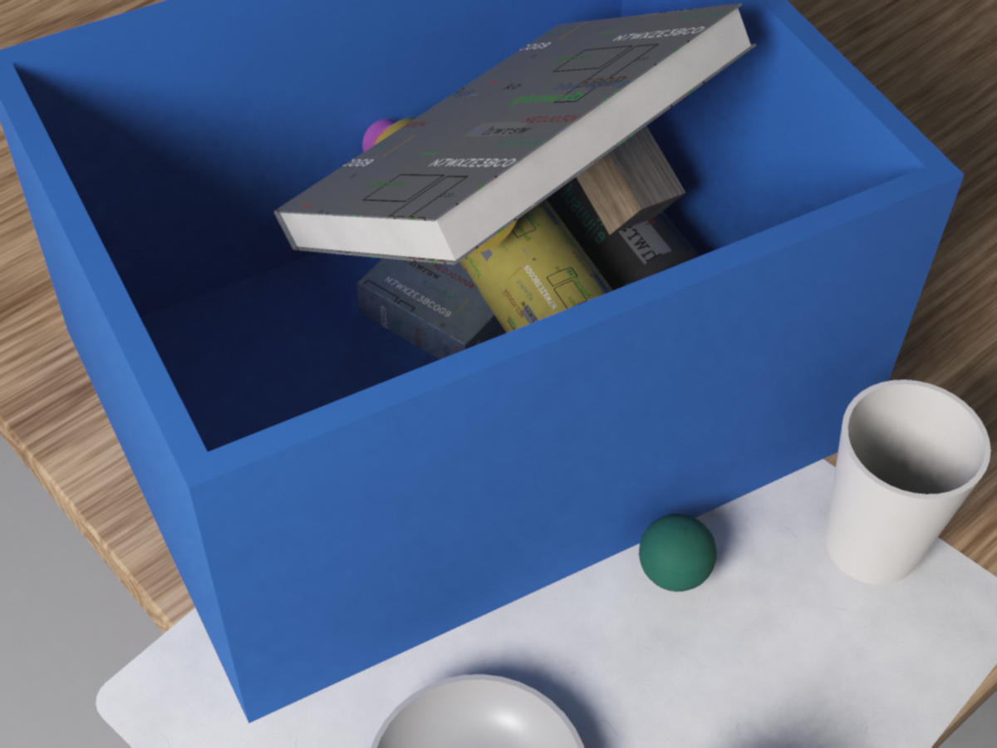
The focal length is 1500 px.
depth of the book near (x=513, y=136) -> About 730 millimetres.
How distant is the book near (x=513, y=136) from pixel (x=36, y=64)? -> About 254 millimetres.
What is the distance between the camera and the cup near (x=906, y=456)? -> About 833 millimetres.
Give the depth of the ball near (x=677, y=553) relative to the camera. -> About 803 millimetres.
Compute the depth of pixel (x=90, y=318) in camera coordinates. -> About 745 millimetres.
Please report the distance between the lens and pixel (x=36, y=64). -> About 773 millimetres.
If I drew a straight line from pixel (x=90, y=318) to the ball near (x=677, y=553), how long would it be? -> About 329 millimetres.
